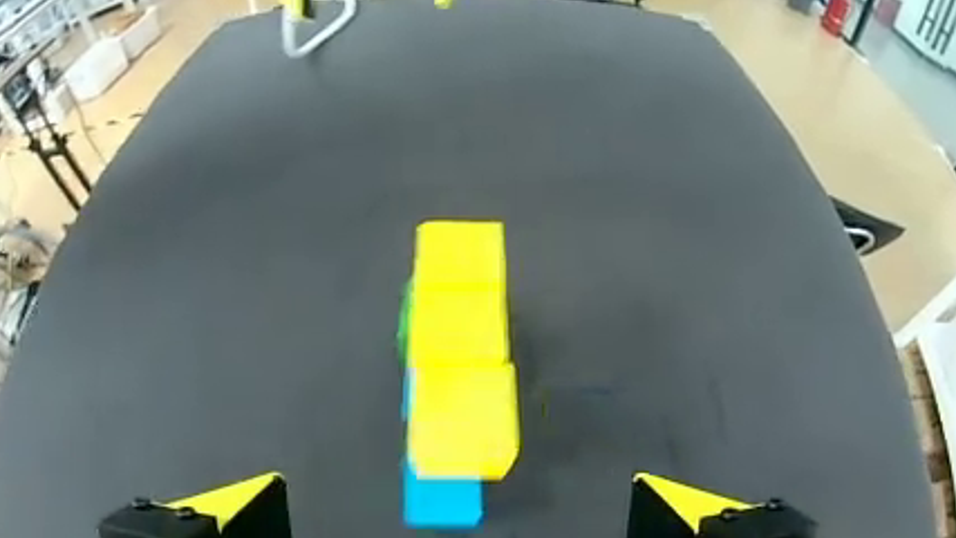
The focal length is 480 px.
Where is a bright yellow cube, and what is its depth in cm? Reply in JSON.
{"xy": [464, 427], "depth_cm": 13.8}
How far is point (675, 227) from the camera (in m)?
0.296
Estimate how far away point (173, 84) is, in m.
0.422
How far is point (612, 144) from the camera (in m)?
0.342
